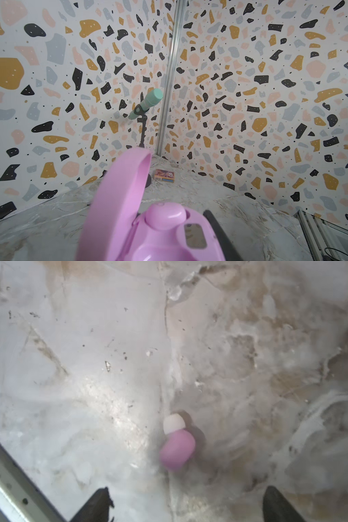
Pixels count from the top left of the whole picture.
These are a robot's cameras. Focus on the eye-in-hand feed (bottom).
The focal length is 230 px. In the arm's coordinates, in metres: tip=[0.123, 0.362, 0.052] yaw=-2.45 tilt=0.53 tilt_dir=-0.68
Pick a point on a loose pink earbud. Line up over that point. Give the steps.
Loose pink earbud: pixel (178, 450)
Spot straight below the gripper: (191, 467)
Error right in the image ≈ -0.006 m
Error up in the image ≈ 0.012 m
Image right, in the arm's axes = (cos(yaw), sin(yaw)) = (cos(-2.45), sin(-2.45)) = (-0.770, -0.638)
Image up, in the arm's axes = (-sin(yaw), cos(yaw)) = (0.638, -0.770)
Move = error right × image right + error up × image up = -0.006 × (-0.770, -0.638) + 0.012 × (0.638, -0.770) = (0.012, -0.005) m
Target = tip + move = (0.123, 0.362) + (0.012, -0.005) = (0.135, 0.357) m
Distance to move = √(0.012² + (-0.005)²) = 0.013 m
Lined up before the move (within 0.02 m)? 0.013 < 0.02, so yes
